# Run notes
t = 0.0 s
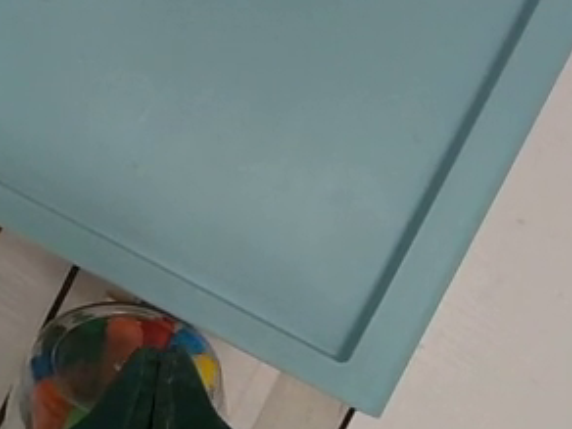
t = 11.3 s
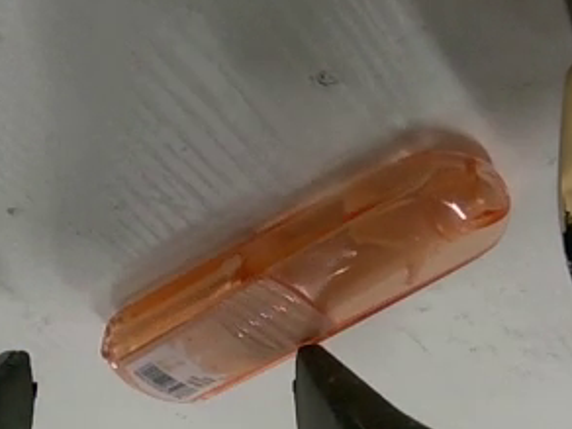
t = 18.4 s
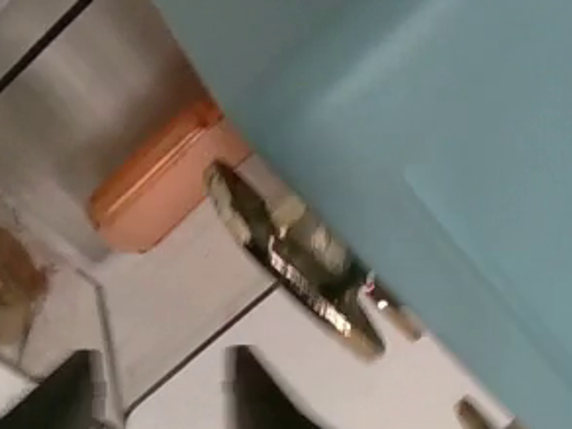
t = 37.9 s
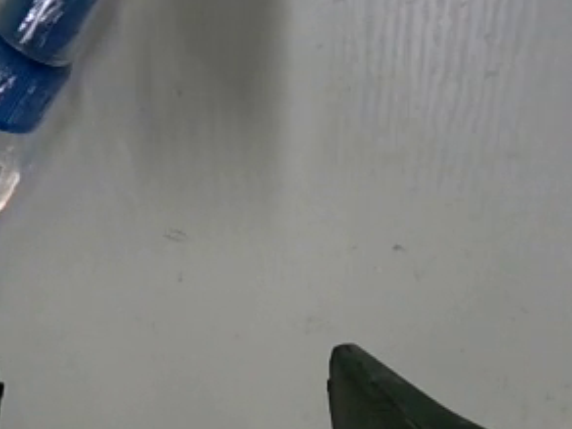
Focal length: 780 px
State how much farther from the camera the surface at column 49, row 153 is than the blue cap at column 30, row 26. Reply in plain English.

4.3 cm behind.

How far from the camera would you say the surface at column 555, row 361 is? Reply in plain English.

Looks like 24.2 cm.

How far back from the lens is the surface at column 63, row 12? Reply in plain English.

The surface at column 63, row 12 sits about 14.8 cm away.

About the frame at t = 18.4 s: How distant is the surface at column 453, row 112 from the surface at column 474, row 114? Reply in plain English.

They're about 0.2 cm apart.

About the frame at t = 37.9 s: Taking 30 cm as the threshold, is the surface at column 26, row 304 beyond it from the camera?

No.

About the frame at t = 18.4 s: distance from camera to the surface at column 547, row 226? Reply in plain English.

8.7 cm, roughly.

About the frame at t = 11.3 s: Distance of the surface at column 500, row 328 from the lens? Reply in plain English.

Maybe 16.0 cm.

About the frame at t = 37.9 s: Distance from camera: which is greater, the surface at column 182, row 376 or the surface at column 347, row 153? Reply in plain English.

I think the surface at column 182, row 376.

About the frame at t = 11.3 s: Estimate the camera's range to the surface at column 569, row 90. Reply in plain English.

11.2 cm.

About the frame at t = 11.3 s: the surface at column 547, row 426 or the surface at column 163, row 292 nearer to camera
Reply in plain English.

The surface at column 163, row 292 is closer to the camera.

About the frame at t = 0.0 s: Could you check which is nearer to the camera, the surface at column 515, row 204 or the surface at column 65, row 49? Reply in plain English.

The surface at column 65, row 49 is closer to the camera.

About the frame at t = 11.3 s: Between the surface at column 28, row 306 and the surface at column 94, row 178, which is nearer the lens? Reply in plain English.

The surface at column 94, row 178 is closer.

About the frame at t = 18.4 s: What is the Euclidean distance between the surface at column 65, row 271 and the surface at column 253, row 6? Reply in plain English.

Around 16.4 cm.

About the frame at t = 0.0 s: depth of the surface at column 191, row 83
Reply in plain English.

About 17.4 cm from the camera.

